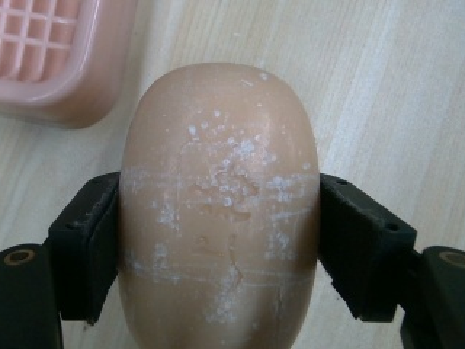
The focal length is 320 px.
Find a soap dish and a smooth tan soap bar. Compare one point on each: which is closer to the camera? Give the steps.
Soap dish: at (19, 57), depth ≈ 10.1 cm
Smooth tan soap bar: at (220, 179), depth ≈ 7.4 cm
Depths: 7.4 < 10.1
Closer: smooth tan soap bar
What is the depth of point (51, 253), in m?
0.068
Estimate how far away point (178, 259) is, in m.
0.075
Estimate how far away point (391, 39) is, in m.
0.132
